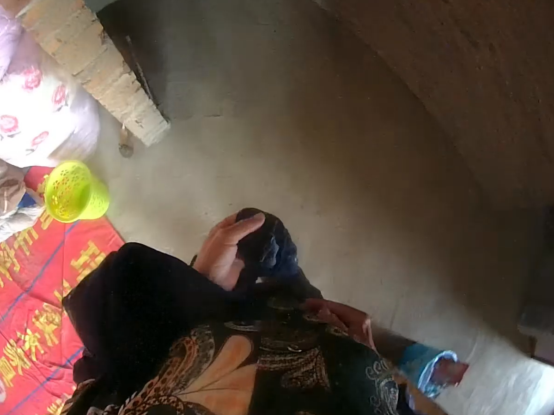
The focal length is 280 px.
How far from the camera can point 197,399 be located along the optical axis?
0.177 metres

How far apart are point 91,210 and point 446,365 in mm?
1906

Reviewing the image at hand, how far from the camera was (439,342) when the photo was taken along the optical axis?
1363 mm

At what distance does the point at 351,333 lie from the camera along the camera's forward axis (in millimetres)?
341

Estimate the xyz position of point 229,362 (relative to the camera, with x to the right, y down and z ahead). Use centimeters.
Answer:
(-3.8, 13.3, 21.4)

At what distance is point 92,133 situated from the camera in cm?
114.4

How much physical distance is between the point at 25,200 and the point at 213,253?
1.504 meters

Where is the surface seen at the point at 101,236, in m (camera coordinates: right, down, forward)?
(-0.892, 0.152, 1.239)

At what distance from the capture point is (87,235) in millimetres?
1242

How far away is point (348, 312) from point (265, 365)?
18.9 cm

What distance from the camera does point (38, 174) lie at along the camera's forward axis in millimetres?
1109

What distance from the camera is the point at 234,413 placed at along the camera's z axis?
0.163 m

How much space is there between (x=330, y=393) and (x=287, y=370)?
0.044m

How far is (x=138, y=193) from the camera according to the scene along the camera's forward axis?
1.268 m

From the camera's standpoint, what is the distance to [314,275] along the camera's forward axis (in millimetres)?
1360

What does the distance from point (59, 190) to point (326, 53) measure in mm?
1536

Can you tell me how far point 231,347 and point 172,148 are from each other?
4.147 ft

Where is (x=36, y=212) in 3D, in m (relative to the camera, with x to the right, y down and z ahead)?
(-1.340, 0.036, 1.162)
